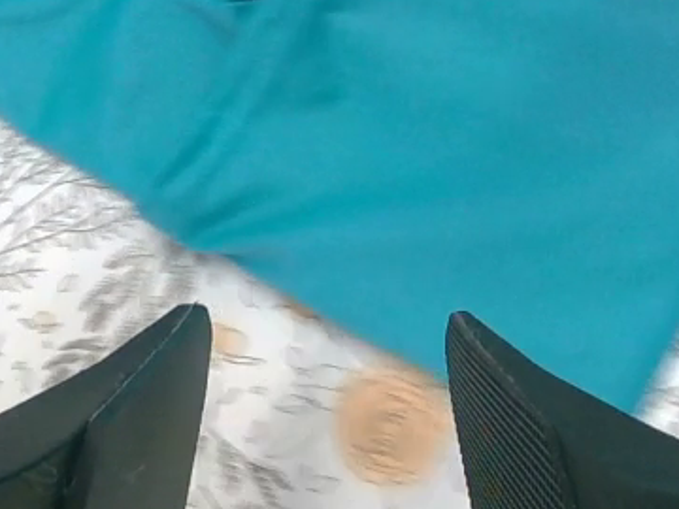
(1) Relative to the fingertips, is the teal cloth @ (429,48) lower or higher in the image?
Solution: higher
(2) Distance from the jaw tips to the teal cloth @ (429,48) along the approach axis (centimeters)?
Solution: 13.9
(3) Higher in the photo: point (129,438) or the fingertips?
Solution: the fingertips
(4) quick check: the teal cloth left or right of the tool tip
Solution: right
